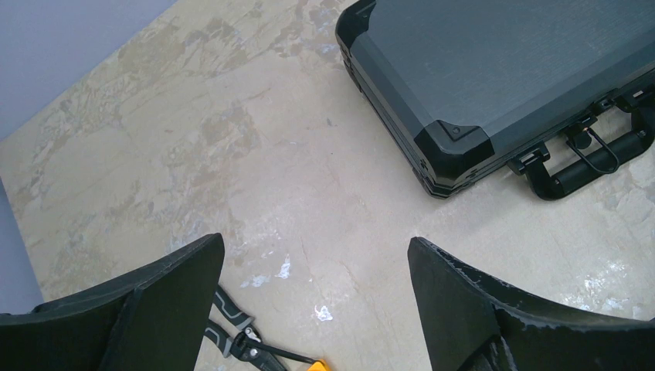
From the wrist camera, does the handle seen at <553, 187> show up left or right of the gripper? Looks like right.
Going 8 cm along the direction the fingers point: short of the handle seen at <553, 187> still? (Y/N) Y
